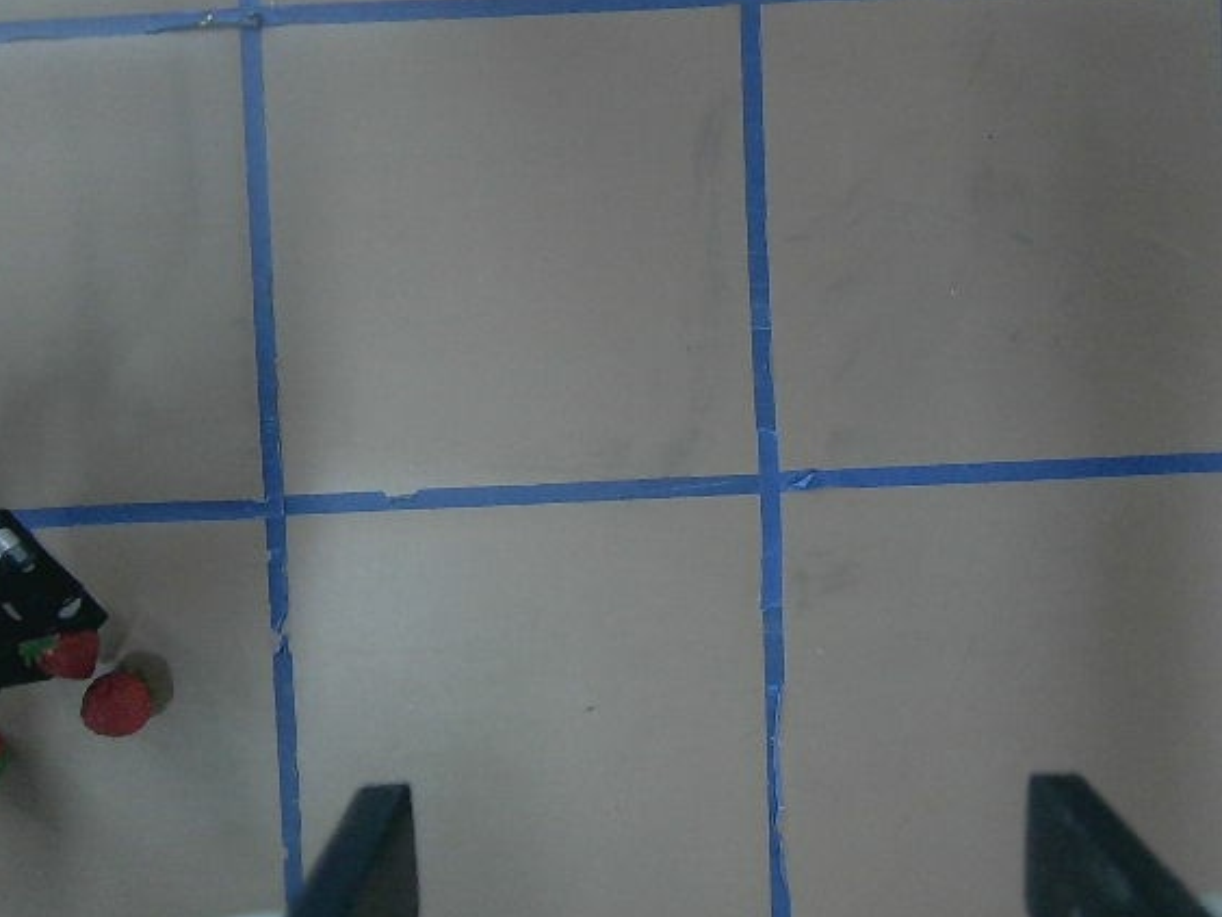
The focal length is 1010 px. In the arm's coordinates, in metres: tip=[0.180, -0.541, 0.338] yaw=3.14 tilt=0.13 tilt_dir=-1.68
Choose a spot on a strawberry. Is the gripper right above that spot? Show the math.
Strawberry: pixel (118, 707)
Going straight down, the gripper lands at: (662, 574)
Error right in the picture ~ -0.261 m
Error up in the picture ~ -0.055 m
Picture right, in the arm's axes = (cos(yaw), sin(yaw)) = (cos(3.14), sin(3.14)) = (-1.000, 0.002)
Picture up, in the arm's axes = (-sin(yaw), cos(yaw)) = (-0.002, -1.000)
Move = error right * picture right + error up * picture up = -0.261 * (-1.000, 0.002) + (-0.055) * (-0.002, -1.000) = (0.261, 0.054) m
Target = tip + move = (0.180, -0.541) + (0.261, 0.054) = (0.441, -0.487) m
Distance to move = sqrt(0.261**2 + 0.054**2) = 0.267 m
Lined up (within 0.02 m)? 0.267 >= 0.02, so no
